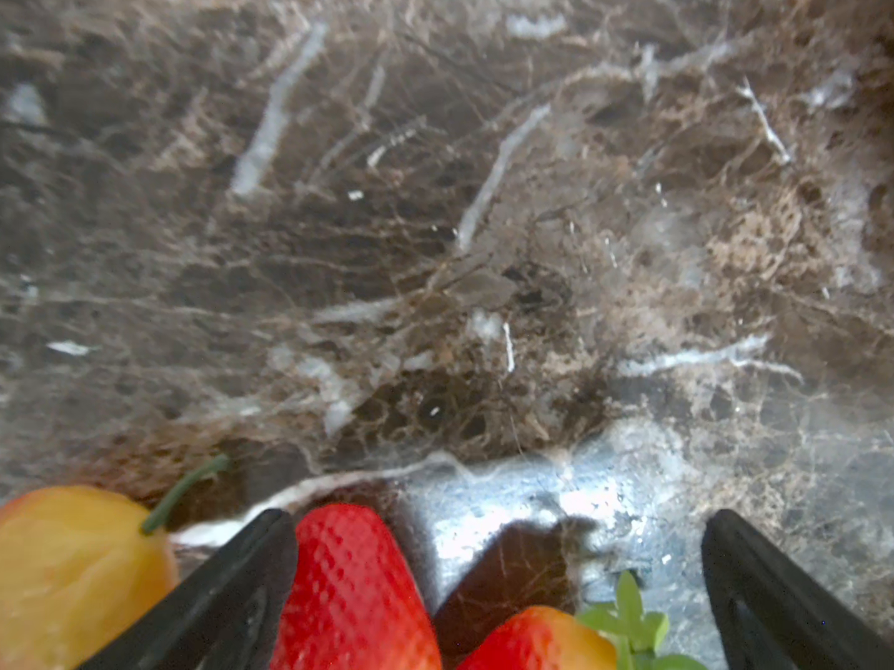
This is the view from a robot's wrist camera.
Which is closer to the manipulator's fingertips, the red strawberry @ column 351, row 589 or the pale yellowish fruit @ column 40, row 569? the red strawberry
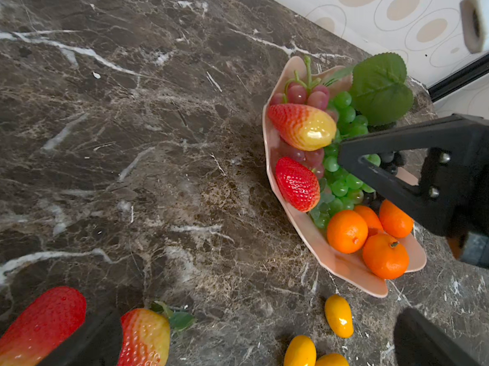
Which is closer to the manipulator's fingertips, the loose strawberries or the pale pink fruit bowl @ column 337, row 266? the loose strawberries
